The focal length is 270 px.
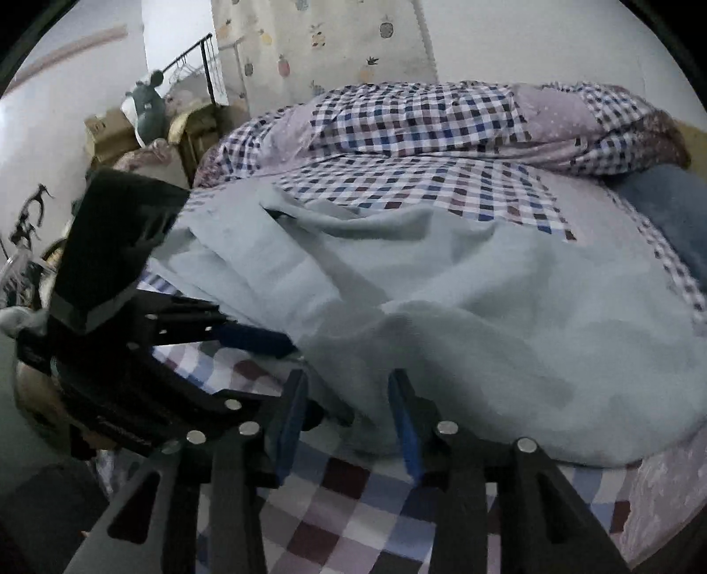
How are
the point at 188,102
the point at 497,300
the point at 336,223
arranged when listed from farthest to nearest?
the point at 188,102, the point at 336,223, the point at 497,300

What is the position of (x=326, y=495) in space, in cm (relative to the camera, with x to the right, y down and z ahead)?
(-1.4, 11.6, 13.5)

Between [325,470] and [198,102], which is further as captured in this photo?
[198,102]

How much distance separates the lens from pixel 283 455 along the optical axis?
7.3 cm

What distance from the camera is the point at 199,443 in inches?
2.68

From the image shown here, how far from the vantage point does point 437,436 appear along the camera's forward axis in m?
0.072

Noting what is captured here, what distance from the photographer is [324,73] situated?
3.222 ft

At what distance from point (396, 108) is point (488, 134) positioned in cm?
27.6

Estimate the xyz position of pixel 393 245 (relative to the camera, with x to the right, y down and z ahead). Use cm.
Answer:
(5.5, -7.4, 34.0)

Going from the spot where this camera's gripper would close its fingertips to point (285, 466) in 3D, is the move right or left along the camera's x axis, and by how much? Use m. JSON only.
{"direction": "left", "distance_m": 0.021}

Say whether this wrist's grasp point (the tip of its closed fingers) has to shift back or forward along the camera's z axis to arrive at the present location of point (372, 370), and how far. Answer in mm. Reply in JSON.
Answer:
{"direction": "forward", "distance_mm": 34}

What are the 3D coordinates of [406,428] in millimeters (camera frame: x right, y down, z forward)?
(19, 42, 85)

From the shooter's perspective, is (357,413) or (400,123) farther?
(400,123)

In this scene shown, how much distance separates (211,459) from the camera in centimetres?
6.4

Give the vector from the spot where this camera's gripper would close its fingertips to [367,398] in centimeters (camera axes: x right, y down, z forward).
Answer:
(0.9, 2.0, 2.8)

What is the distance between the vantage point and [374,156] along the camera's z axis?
29.12 inches

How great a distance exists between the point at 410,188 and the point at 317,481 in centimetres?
50.5

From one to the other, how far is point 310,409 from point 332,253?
0.740 ft

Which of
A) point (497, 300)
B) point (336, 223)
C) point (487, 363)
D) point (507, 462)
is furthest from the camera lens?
point (336, 223)

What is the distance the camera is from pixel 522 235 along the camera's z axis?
0.877 feet

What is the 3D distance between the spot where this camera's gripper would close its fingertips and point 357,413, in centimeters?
4.3

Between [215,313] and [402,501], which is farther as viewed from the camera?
[215,313]

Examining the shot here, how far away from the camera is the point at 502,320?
198 mm

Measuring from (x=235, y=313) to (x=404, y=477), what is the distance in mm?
234

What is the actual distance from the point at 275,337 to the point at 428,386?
0.115 metres

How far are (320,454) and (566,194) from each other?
2.234 feet

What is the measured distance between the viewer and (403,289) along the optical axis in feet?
0.906
